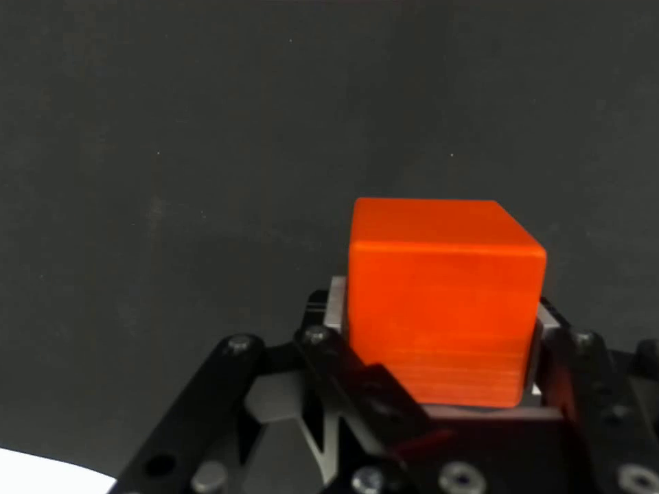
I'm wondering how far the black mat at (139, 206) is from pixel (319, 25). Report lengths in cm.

12.0 cm

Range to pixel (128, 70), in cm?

22.6 cm

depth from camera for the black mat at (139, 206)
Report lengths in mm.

247 mm

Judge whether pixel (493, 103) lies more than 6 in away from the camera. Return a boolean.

True

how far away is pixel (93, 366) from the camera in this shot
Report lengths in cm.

27.6 cm

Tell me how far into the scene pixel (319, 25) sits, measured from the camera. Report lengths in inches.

8.5 in

